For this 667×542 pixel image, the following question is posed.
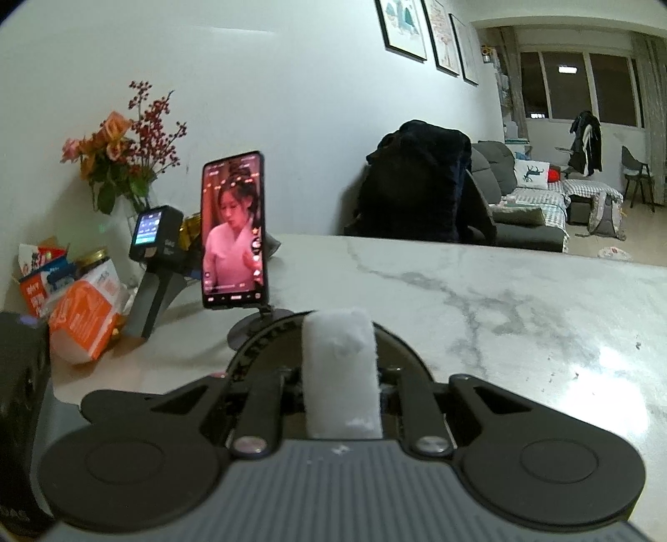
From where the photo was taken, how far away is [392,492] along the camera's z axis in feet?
0.14

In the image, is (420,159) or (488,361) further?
(420,159)

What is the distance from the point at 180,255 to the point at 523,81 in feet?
16.70

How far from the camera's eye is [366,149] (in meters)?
1.29

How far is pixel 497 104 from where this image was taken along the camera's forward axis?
10.068ft

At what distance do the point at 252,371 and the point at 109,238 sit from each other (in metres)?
0.64

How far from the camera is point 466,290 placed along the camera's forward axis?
1.181 ft

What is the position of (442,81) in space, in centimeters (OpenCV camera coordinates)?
(73.2, -146.3, 187.6)

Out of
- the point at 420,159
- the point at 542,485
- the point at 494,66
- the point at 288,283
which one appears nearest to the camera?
the point at 542,485

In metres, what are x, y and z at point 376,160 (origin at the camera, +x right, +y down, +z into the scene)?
(0.125, -0.453, 1.116)

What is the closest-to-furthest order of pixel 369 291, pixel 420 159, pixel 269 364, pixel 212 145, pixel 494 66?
pixel 269 364, pixel 369 291, pixel 212 145, pixel 420 159, pixel 494 66

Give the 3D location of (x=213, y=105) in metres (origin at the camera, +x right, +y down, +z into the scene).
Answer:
(-0.371, -0.496, 0.729)

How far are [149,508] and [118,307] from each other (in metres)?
0.45

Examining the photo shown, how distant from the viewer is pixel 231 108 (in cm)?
77.5

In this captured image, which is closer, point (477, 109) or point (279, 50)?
point (279, 50)

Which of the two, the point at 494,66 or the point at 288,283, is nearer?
the point at 288,283

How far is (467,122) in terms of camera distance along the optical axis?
233.2 centimetres

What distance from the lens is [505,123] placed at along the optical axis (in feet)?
11.11

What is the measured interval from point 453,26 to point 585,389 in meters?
3.12

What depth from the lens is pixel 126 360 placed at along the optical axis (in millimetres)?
332

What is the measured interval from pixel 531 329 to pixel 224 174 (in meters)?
0.36

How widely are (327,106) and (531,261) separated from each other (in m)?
0.99

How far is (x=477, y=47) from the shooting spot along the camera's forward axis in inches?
102.83
